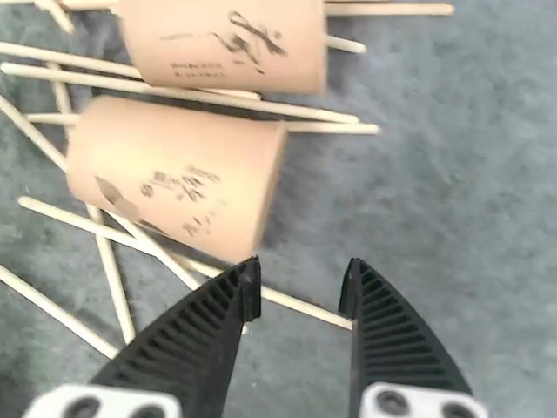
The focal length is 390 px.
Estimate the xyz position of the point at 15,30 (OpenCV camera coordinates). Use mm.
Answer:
(-144, -98, 219)

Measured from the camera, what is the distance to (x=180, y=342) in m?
0.093

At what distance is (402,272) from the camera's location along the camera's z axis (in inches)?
9.00

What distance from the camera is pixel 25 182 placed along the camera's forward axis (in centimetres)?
21.9

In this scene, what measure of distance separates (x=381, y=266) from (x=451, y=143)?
0.083m

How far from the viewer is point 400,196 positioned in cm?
22.9

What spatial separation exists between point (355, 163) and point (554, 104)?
4.90 inches

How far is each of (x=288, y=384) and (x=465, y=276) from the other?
120 millimetres

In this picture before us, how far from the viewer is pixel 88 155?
173 mm

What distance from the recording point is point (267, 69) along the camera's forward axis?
17.3cm

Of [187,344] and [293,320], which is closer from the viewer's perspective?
[187,344]

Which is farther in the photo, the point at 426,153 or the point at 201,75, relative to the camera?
the point at 426,153

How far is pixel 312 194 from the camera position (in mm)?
227

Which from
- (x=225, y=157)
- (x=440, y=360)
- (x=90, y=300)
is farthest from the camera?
(x=90, y=300)

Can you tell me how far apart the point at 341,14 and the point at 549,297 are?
20.6cm

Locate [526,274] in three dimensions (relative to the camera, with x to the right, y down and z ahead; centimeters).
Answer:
(14.8, 4.0, 23.2)

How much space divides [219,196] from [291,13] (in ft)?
0.258

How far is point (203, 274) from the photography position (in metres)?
0.223

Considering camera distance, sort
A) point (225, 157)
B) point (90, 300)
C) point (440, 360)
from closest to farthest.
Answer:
point (440, 360) < point (225, 157) < point (90, 300)

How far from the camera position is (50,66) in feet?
0.717

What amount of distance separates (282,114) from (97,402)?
18.1 centimetres

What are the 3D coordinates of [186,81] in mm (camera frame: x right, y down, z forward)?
(-42, -59, 187)

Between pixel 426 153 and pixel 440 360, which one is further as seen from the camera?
pixel 426 153
